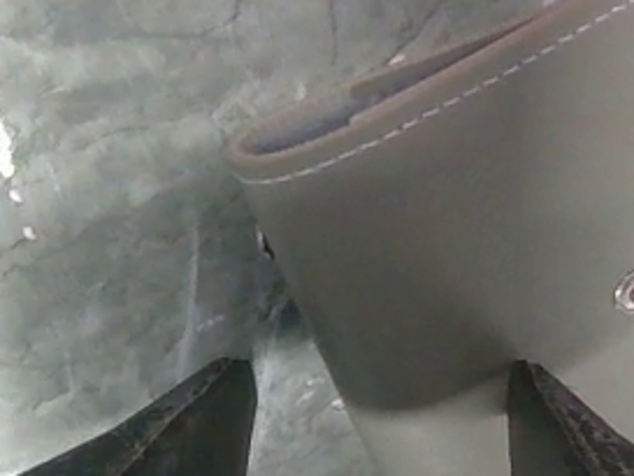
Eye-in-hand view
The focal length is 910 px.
How far is the grey-brown card holder near x=530, y=221 to pixel x=340, y=159? Answer in a sentence.
=> The actual distance between the grey-brown card holder near x=530, y=221 and pixel x=340, y=159 is close to 0.032 m.
For the log: distance between pixel x=35, y=147 and pixel x=386, y=363? Tell me briefly.
=> The distance separating pixel x=35, y=147 and pixel x=386, y=363 is roughly 0.059 m.
dist pixel x=142, y=142 to pixel x=228, y=63? Tell me briefly.
=> Pixel x=142, y=142 and pixel x=228, y=63 sit about 0.016 m from each other.
What distance separates the grey-brown card holder near x=530, y=221 from the camera? Answer in a sentence.
=> From where the picture was taken, the grey-brown card holder near x=530, y=221 is about 0.133 m away.
